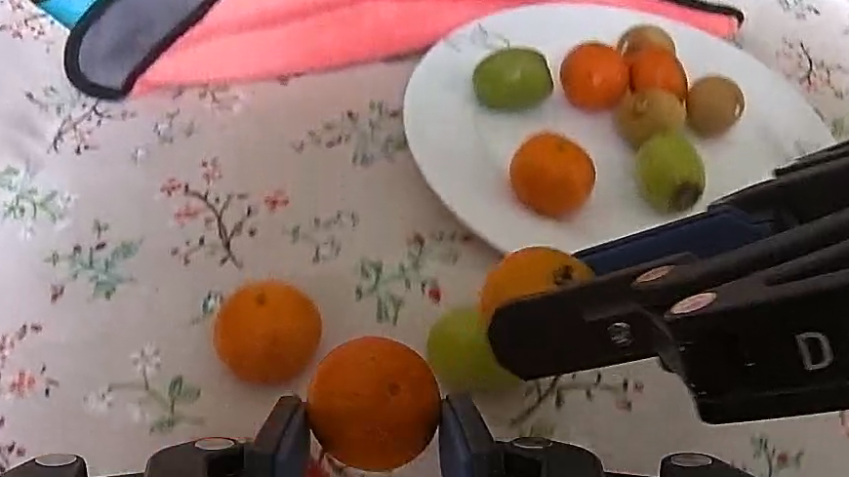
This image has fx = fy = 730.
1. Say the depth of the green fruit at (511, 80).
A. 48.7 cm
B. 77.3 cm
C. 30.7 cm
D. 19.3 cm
C
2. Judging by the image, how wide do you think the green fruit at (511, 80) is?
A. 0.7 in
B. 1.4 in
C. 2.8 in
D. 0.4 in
B
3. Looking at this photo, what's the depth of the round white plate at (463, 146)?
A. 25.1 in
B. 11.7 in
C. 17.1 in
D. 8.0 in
B
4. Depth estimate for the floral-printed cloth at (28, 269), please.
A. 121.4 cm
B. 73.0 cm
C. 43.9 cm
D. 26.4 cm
D
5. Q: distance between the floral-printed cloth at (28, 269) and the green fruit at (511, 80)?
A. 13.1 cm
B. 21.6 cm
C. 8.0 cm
B
